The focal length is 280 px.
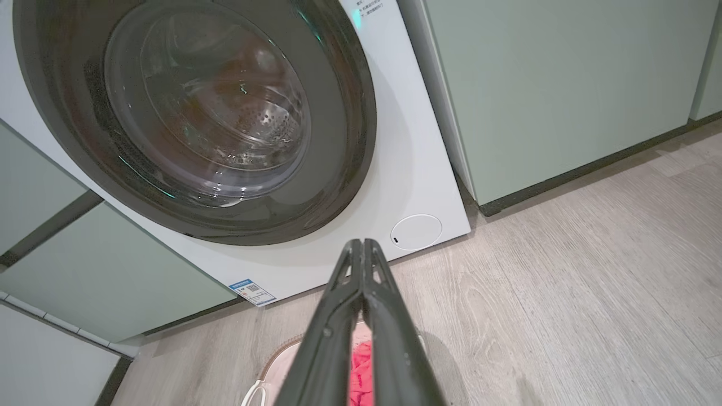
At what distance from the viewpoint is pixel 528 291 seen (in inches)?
19.57

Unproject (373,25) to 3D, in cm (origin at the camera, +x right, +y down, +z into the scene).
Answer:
(1.9, -23.2, 36.1)

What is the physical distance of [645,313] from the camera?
1.287 ft

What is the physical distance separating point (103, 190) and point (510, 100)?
2.405 feet

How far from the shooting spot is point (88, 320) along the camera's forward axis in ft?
2.563

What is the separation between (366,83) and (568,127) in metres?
0.381

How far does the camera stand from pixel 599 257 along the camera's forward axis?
18.88 inches

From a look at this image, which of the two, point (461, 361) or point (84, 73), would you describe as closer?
point (84, 73)

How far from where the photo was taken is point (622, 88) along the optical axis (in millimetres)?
445

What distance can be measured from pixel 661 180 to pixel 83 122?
1.021m

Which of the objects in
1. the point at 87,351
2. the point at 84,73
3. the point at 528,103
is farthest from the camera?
the point at 87,351

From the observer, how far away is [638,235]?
47.3cm

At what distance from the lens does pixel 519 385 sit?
0.410m

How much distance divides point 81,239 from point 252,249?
0.374 metres

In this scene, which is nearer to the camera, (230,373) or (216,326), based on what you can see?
(230,373)

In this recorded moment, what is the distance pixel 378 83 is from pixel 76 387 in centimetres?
121.4

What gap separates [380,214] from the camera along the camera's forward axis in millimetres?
561

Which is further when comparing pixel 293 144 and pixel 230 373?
pixel 230 373

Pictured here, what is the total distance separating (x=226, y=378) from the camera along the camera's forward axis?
2.233 ft

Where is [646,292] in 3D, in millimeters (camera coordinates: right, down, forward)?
(447, 143, 409)

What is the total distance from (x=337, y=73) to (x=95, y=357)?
1165mm

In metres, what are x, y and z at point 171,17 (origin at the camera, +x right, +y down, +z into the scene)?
(-0.246, -0.242, 0.353)

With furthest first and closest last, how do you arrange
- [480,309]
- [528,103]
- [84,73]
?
[480,309] > [528,103] > [84,73]
